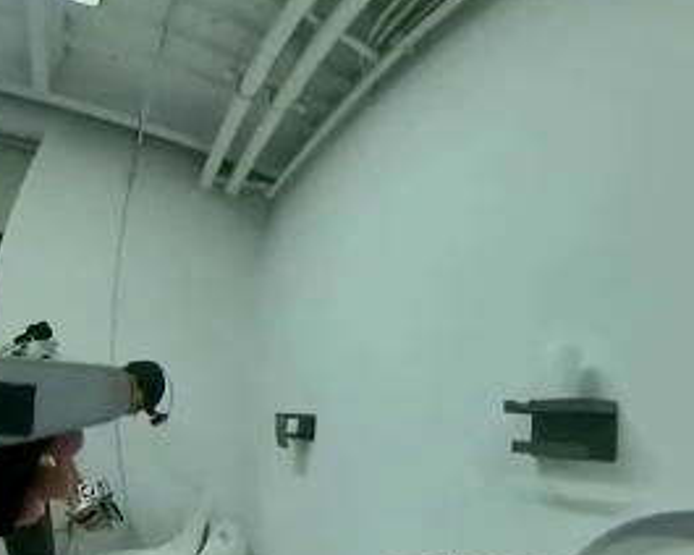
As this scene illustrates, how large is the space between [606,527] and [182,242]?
2.510m

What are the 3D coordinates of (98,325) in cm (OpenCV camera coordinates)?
(-135.1, 20.3, 210.3)

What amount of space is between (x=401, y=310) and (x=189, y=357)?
1571 millimetres

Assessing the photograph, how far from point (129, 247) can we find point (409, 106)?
173.5 cm

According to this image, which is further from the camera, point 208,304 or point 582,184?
point 208,304

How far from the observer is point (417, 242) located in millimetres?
1125

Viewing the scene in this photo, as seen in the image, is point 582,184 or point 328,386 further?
point 328,386

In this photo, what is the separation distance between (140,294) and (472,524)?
215.7 cm

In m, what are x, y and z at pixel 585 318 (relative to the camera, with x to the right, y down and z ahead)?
(0.400, 0.056, 0.591)

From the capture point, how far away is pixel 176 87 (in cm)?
233.9

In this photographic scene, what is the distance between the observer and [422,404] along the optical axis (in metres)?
0.900

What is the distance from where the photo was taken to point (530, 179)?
81.7cm

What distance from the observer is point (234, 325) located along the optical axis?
7.809ft

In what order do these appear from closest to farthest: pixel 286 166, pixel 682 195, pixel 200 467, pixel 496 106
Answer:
pixel 682 195 → pixel 496 106 → pixel 200 467 → pixel 286 166

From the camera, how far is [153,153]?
2576 mm

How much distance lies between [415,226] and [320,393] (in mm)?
673

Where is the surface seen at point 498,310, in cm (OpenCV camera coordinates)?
(30.9, 6.0, 77.7)

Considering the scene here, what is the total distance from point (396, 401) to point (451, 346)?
0.769 ft

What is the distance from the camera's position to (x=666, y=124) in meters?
0.559

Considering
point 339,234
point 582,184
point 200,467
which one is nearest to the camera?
point 582,184

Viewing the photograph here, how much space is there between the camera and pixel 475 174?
0.996 m

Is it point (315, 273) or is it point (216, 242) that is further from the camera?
point (216, 242)

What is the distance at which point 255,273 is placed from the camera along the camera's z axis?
2.557 meters
